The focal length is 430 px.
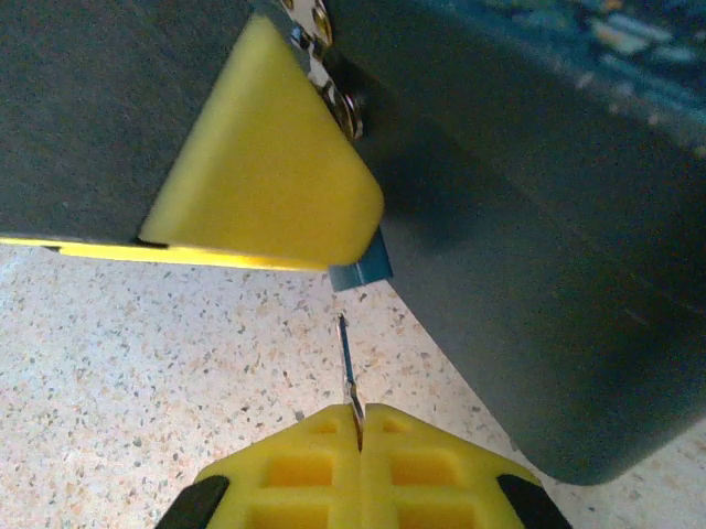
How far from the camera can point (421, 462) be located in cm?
7.2

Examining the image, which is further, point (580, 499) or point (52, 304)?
point (52, 304)

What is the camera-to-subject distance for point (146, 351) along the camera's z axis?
19.0cm

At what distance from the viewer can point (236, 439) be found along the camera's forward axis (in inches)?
6.08

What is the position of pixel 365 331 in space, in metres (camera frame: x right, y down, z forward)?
(0.004, 0.023, 0.157)

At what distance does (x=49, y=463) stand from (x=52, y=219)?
0.581ft

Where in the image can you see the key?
(344,357)

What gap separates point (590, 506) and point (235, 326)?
0.135 metres

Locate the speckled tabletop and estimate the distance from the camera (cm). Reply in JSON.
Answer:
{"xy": [134, 376], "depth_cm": 18.5}

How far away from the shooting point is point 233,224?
0.063 m

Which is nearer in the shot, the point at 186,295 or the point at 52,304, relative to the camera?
the point at 186,295

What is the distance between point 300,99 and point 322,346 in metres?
0.110

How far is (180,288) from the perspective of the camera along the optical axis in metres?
0.201

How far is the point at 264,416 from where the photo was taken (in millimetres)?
155

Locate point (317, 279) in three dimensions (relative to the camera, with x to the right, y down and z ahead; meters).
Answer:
(-0.015, 0.004, 0.176)

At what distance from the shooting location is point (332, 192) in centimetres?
7.6

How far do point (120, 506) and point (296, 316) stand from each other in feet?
0.310

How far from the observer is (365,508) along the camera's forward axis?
5.7 cm

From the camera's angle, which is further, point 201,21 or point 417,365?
point 417,365
